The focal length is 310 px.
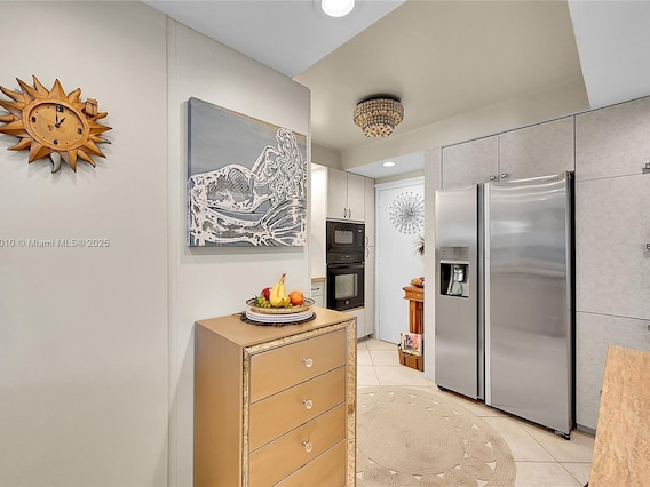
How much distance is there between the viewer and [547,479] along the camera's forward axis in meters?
1.83

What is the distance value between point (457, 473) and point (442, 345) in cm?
119

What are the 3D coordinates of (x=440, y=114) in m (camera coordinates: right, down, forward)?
(1.12, -1.26, 3.00)

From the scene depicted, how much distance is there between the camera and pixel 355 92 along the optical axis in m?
2.59

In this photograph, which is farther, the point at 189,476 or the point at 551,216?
the point at 551,216

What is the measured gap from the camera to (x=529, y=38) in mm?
1864

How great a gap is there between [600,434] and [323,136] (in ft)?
11.5

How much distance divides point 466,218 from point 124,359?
266 cm

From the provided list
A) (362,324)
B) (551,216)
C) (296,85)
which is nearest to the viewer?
(296,85)

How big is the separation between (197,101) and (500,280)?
2.53m

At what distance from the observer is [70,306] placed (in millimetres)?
1169

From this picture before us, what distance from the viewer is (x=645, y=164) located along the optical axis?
2.03 meters

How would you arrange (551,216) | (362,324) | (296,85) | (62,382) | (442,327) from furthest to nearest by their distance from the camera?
(362,324) > (442,327) > (551,216) > (296,85) > (62,382)

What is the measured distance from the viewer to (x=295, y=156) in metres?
1.86

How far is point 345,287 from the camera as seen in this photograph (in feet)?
13.2

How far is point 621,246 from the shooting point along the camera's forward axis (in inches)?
82.9

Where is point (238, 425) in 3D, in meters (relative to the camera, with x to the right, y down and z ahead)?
(-0.32, 0.68, 1.16)

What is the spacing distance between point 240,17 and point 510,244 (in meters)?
2.41

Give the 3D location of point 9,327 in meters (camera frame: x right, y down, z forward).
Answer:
(-1.07, 0.29, 1.06)

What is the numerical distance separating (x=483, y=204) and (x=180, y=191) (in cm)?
240

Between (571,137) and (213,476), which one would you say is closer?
(213,476)

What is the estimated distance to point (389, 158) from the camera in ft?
11.9
